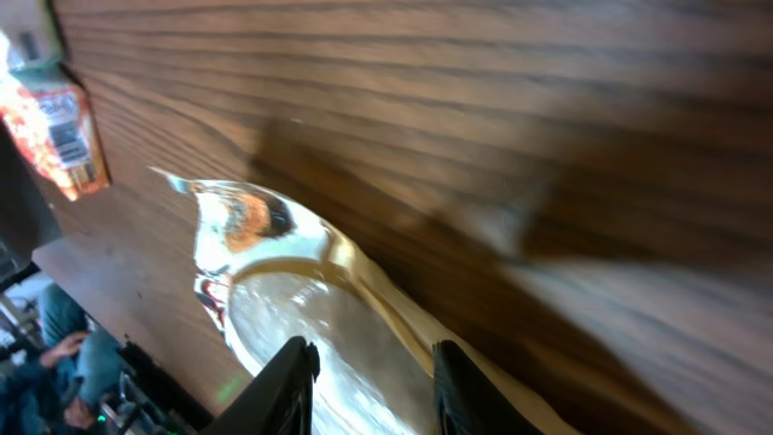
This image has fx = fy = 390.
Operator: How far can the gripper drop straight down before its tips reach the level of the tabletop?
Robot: 3.5 cm
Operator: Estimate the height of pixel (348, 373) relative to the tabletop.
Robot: 3.5 cm
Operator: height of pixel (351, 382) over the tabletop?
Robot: 3.6 cm
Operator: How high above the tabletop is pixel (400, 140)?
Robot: 0.0 cm
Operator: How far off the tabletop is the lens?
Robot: 8.4 cm
